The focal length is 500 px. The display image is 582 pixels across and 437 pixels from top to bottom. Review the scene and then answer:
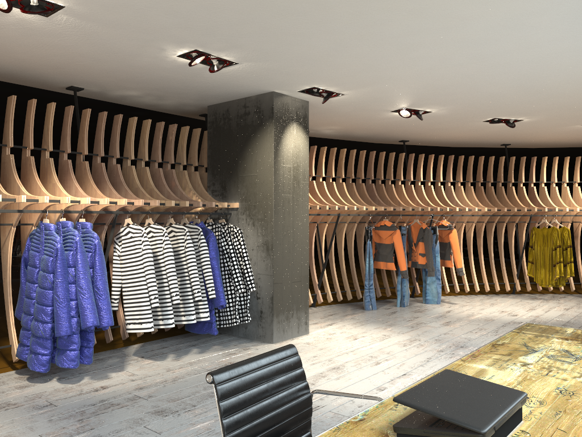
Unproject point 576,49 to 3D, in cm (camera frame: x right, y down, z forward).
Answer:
(238, -134, 420)

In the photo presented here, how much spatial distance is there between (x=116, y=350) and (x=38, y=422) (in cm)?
185

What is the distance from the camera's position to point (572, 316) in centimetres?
711

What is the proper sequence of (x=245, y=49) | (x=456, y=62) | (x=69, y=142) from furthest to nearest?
(x=69, y=142) > (x=456, y=62) > (x=245, y=49)

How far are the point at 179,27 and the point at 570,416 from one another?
11.1ft

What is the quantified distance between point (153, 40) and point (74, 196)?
1884mm

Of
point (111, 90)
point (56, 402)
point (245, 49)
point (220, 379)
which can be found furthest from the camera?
point (111, 90)

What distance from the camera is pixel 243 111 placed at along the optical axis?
19.3ft

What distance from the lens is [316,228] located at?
7.80 metres

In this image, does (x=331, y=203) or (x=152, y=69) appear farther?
(x=331, y=203)

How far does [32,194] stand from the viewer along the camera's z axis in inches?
188

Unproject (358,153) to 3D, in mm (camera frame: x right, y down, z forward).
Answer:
(1572, -1317, 11761)

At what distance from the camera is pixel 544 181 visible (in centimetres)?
927

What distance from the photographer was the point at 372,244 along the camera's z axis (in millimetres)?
8049

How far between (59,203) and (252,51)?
216 centimetres

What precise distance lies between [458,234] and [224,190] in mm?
4989

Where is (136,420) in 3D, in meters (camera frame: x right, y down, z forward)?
(-1.05, 1.42, 3.41)

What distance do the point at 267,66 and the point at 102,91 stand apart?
2.11 meters

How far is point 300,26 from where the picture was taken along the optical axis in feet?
12.1

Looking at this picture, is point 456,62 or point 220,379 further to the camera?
point 456,62

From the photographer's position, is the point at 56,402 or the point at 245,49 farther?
the point at 245,49

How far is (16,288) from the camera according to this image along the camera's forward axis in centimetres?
1000

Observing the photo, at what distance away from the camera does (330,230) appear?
320 inches
